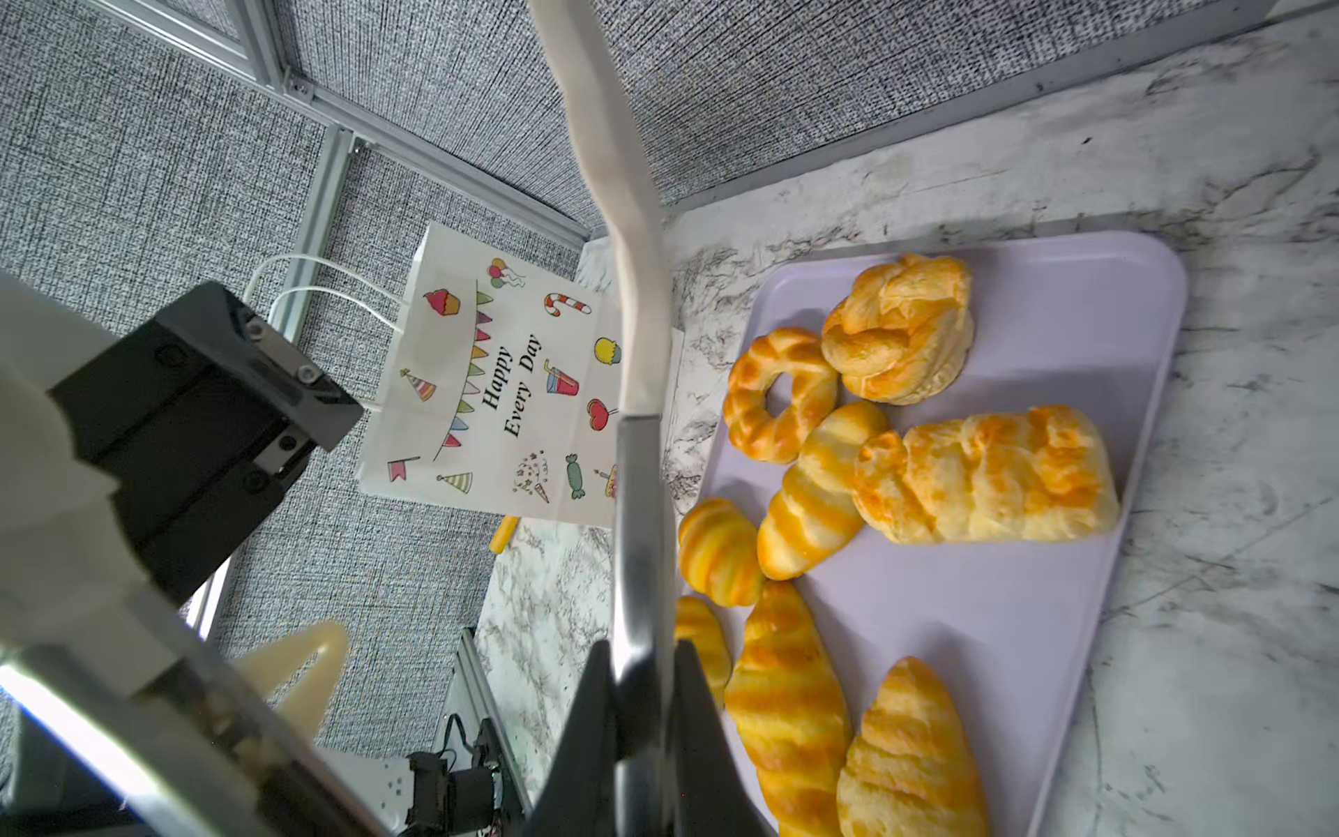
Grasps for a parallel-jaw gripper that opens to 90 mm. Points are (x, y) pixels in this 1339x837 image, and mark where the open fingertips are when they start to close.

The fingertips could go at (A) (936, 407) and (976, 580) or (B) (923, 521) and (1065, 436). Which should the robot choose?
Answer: A

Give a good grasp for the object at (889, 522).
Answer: [[961, 407], [986, 568]]

